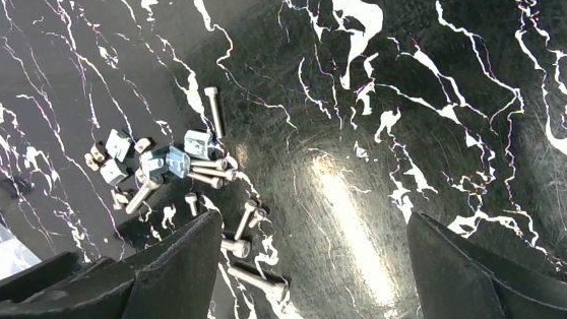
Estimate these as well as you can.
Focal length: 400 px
left or right of the jaws: the screw at (154, 182)
A: right B: left
B
In the approach direction, what's the distance between the fingertips and the screw at (154, 182)?
A: 4.1 cm B: 10.5 cm C: 6.6 cm
B
